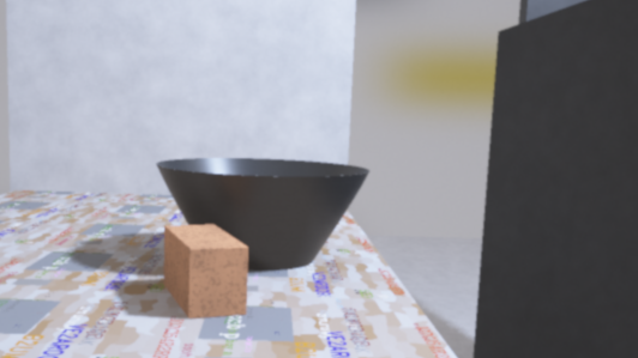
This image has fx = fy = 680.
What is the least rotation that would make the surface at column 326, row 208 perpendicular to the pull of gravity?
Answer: 61°
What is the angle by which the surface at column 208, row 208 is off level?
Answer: 61°
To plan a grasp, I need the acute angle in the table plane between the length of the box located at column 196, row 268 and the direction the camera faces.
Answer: 23°
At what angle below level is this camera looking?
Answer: 6°
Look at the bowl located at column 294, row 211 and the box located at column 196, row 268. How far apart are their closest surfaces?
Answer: 3.0 centimeters
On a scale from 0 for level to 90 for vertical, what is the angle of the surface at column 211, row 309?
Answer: 90°
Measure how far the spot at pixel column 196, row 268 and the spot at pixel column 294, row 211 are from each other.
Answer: 17.4 centimeters
